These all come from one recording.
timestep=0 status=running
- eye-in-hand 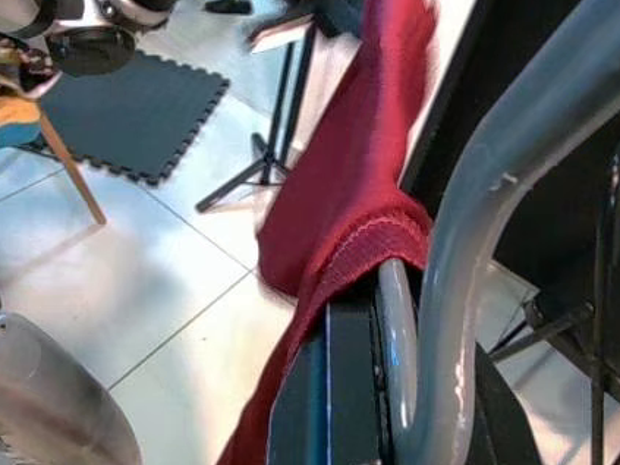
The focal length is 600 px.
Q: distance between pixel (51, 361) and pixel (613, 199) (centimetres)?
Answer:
74.2
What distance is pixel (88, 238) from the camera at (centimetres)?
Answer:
131.3
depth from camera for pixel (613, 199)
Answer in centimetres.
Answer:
83.3
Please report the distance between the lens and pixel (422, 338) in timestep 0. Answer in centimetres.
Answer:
6.1
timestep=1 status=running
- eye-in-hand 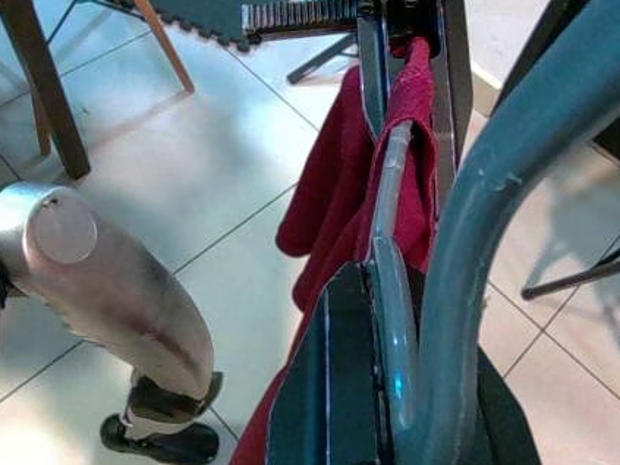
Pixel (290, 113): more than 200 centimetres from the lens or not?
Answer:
no
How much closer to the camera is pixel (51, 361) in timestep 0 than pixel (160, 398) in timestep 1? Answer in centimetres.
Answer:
10.6
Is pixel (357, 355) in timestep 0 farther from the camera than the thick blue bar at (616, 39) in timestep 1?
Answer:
yes
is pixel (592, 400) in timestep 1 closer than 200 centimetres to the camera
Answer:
yes
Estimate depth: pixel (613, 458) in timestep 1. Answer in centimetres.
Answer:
95.9
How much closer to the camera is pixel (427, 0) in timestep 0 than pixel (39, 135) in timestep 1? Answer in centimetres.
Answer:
94.2
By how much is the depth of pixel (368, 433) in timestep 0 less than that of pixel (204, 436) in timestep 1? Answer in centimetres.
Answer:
83.5
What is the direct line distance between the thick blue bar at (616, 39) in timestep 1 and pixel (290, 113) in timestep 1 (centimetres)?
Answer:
123.4
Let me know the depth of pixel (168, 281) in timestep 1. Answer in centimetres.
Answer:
54.4
